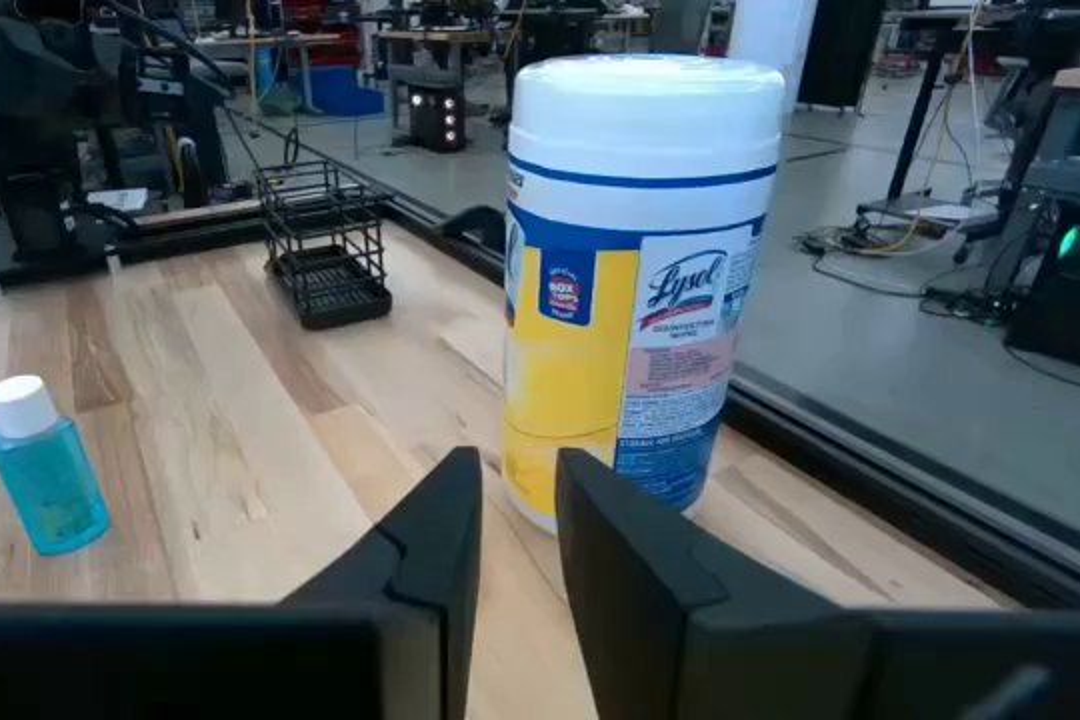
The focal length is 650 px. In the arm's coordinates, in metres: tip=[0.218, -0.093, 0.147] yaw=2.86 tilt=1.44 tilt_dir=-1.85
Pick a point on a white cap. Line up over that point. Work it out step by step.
White cap: pixel (23, 409)
Spot straight below the gripper: below the picture
Error right in the picture ≈ -0.204 m
Error up in the picture ≈ 0.152 m
Picture right, in the arm's axes = (cos(yaw), sin(yaw)) = (cos(2.86), sin(2.86)) = (-0.961, 0.278)
Picture up, in the arm's axes = (-sin(yaw), cos(yaw)) = (-0.278, -0.961)
Move = error right * picture right + error up * picture up = -0.204 * (-0.961, 0.278) + 0.152 * (-0.278, -0.961) = (0.154, -0.203) m
Target = tip + move = (0.218, -0.093) + (0.154, -0.203) = (0.372, -0.296) m
Length of the move = sqrt(0.154^2 + (-0.203)^2) = 0.255 m
Lined up to begin with (within 0.02 m)? 0.255 >= 0.02, so no
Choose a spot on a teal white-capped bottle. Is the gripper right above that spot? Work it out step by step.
Teal white-capped bottle: pixel (41, 453)
Spot straight below the gripper: below the picture
Error right in the picture ≈ -0.203 m
Error up in the picture ≈ 0.151 m
Picture right, in the arm's axes = (cos(yaw), sin(yaw)) = (cos(2.86), sin(2.86)) = (-0.961, 0.278)
Picture up, in the arm's axes = (-sin(yaw), cos(yaw)) = (-0.278, -0.961)
Move = error right * picture right + error up * picture up = -0.203 * (-0.961, 0.278) + 0.151 * (-0.278, -0.961) = (0.153, -0.202) m
Target = tip + move = (0.218, -0.093) + (0.153, -0.202) = (0.371, -0.295) m
Length of the move = sqrt(0.153^2 + (-0.202)^2) = 0.253 m
Lined up (within 0.02 m)? 0.253 >= 0.02, so no
